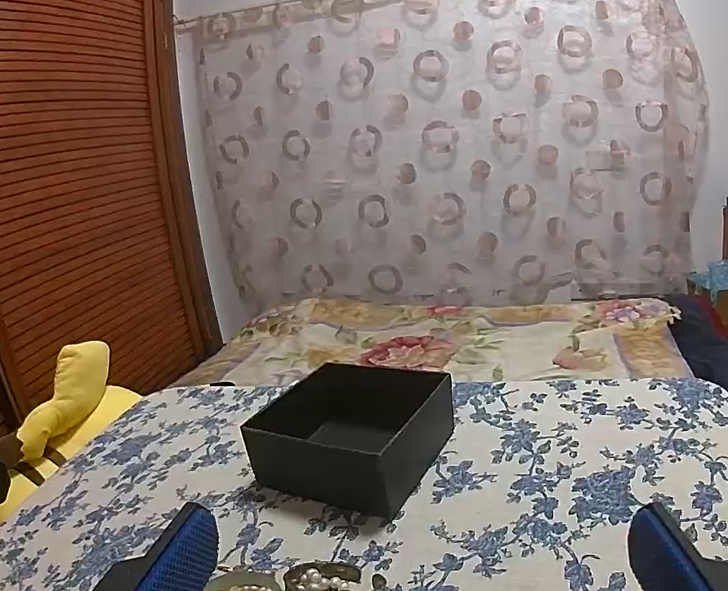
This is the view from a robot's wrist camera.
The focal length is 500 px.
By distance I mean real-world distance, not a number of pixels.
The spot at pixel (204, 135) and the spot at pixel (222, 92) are 0.2 meters apart.
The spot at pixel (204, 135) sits 2.4 meters from the camera.
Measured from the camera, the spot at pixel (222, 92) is 2.3 meters away.
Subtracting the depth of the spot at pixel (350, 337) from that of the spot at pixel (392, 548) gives -1.2 meters.
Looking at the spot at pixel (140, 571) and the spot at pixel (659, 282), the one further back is the spot at pixel (659, 282).
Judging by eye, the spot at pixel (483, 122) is 2.1 meters from the camera.
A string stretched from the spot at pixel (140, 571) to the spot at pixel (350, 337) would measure 1.4 meters.
